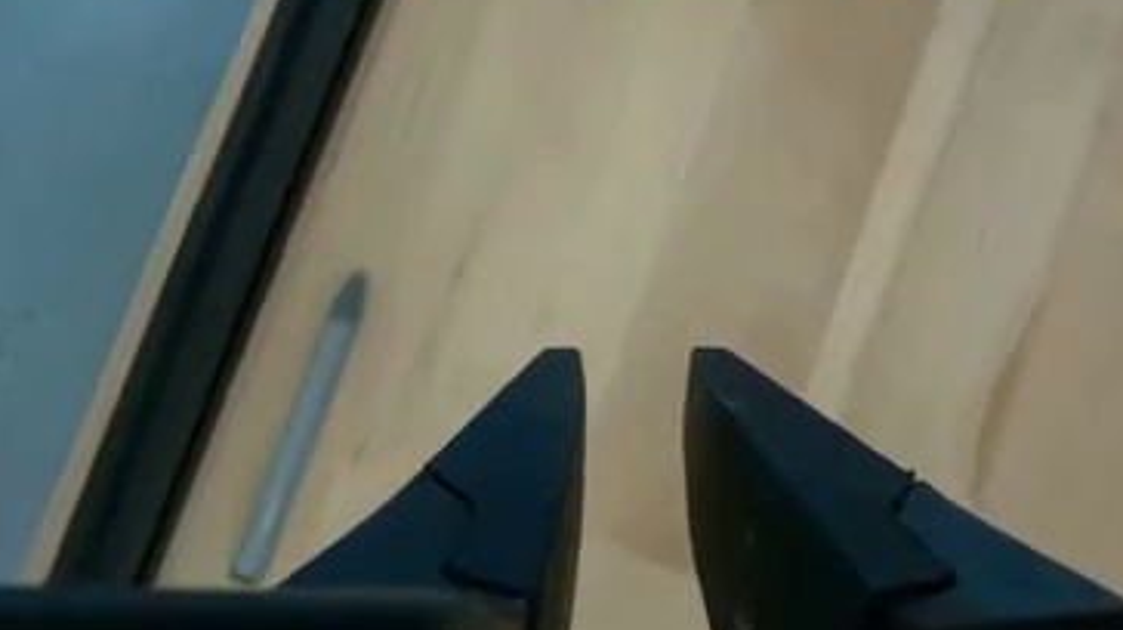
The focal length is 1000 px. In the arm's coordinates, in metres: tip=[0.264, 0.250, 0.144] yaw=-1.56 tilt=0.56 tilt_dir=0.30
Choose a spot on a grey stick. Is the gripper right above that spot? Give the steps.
Grey stick: pixel (347, 307)
Going straight down, the gripper lands at: (692, 411)
Error right in the image ≈ -0.093 m
Error up in the image ≈ 0.028 m
Image right, in the arm's axes = (cos(yaw), sin(yaw)) = (cos(-1.56), sin(-1.56)) = (0.011, -1.000)
Image up, in the arm's axes = (-sin(yaw), cos(yaw)) = (1.000, 0.011)
Move = error right × image right + error up × image up = -0.093 × (0.011, -1.000) + 0.028 × (1.000, 0.011) = (0.027, 0.093) m
New position = tip + move = (0.264, 0.250) + (0.027, 0.093) = (0.291, 0.343) m
Distance to move = √(0.027² + 0.093²) = 0.097 m
Lined up (within 0.02 m)? 0.097 ≥ 0.02, so no
